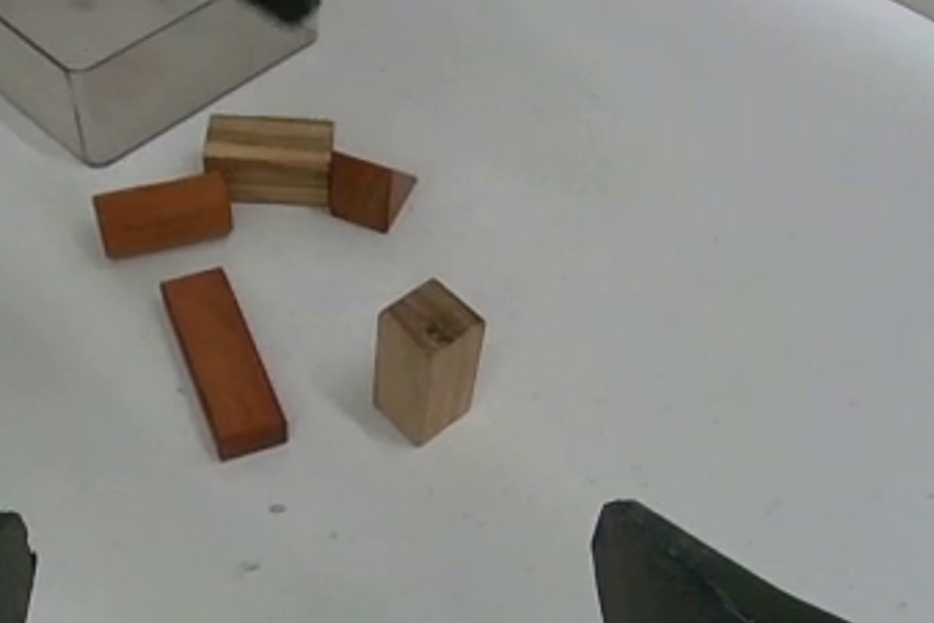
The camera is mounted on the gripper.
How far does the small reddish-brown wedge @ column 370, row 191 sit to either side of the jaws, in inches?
right: 0.6 in
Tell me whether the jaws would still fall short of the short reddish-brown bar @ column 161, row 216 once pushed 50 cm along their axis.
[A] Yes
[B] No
[B]
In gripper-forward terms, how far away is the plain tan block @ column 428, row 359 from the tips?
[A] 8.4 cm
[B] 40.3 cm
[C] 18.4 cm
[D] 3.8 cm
[C]
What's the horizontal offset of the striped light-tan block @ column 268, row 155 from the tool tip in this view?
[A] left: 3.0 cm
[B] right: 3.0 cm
[A]
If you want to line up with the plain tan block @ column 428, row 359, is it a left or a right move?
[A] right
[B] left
[A]
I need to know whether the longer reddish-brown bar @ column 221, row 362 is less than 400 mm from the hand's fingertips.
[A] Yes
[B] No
[A]
